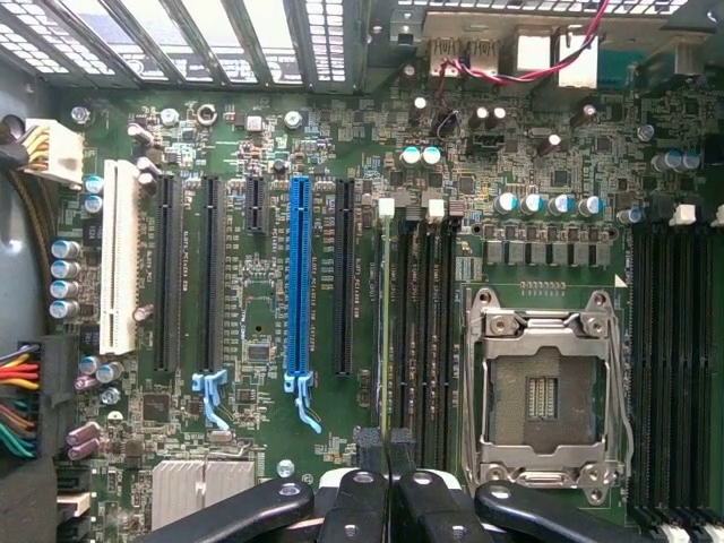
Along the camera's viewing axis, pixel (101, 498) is 20.9 cm out.
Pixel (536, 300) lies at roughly 21.6 cm from the camera.
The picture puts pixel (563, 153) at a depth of 21.7 cm.
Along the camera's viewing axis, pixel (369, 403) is 21.3 cm out.
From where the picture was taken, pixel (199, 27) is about 16.2 cm away.
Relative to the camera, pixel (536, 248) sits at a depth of 21.2 cm.
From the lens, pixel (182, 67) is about 19.4 cm away.
